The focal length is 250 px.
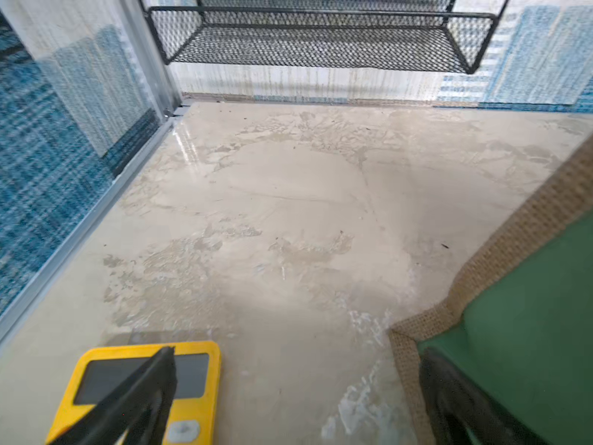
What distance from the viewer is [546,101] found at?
0.36m

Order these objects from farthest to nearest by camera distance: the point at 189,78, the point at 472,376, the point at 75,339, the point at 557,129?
the point at 189,78 > the point at 557,129 > the point at 75,339 > the point at 472,376

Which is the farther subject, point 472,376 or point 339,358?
point 339,358

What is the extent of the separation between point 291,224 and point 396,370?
0.431 feet

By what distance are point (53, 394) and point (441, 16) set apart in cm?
46.8

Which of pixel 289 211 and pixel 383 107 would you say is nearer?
pixel 289 211

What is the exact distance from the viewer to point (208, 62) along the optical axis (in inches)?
10.30

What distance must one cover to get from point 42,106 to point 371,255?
1.155 ft

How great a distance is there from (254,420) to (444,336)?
0.12m

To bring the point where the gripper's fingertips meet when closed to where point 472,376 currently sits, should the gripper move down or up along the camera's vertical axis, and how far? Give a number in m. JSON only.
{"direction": "down", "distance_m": 0.020}

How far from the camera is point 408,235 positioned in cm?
21.6

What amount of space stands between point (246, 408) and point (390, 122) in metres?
0.33

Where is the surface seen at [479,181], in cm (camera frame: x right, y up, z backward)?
(18.8, 4.0, -25.2)

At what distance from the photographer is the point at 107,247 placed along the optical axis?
222mm

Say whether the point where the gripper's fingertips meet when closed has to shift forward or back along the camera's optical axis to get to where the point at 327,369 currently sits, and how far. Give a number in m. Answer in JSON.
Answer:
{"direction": "forward", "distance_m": 0.063}

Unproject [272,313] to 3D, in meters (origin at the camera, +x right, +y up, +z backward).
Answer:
(-0.017, -0.061, -0.182)

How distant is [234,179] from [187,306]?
13.3 cm

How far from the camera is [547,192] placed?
76 millimetres

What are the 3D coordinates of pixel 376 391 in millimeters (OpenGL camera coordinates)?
(48, -95, -152)

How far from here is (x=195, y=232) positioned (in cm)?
22.9

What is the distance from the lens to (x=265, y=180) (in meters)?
0.27

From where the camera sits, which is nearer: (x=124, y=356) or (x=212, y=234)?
(x=124, y=356)

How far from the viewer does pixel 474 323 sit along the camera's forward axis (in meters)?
0.11

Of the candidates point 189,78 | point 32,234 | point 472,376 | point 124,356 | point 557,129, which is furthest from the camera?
point 189,78

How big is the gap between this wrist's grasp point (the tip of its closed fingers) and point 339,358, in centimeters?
8.0

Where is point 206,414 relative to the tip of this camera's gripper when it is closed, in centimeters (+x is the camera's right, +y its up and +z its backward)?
(-4.9, -4.7, -3.9)

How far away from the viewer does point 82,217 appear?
0.30m
